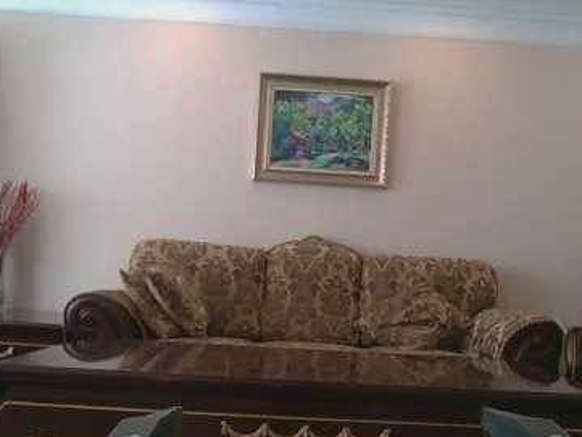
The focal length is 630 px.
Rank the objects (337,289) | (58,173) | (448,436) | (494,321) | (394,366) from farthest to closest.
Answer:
(58,173) → (337,289) → (494,321) → (394,366) → (448,436)

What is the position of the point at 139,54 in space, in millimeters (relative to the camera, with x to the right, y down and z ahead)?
(-912, -982, 3908)

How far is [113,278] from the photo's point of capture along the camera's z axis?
3.746 m

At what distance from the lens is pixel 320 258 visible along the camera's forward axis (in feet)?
11.549

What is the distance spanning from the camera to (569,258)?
12.436ft

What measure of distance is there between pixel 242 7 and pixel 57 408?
2914mm

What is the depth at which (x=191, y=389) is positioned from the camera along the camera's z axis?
5.371 ft

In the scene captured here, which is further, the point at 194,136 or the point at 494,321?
the point at 194,136

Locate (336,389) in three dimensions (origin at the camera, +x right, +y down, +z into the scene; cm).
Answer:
(11.8, 45.3, 163.4)

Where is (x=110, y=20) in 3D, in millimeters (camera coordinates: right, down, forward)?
(-1088, -1187, 3929)

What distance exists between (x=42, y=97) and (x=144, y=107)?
2.003 ft

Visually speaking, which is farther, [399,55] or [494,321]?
[399,55]

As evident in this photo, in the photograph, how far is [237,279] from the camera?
11.308 feet

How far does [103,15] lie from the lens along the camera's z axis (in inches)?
154.80

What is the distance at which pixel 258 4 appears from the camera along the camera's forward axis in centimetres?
393.1

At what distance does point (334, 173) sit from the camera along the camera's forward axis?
3.835m

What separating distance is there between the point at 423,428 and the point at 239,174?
2432 mm

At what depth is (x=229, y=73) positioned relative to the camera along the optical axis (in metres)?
3.901

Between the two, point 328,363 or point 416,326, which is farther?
point 416,326

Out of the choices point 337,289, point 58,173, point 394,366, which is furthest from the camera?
point 58,173

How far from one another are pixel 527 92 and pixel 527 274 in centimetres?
111.6

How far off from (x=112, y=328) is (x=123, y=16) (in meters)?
2.042

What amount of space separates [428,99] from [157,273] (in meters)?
1.991
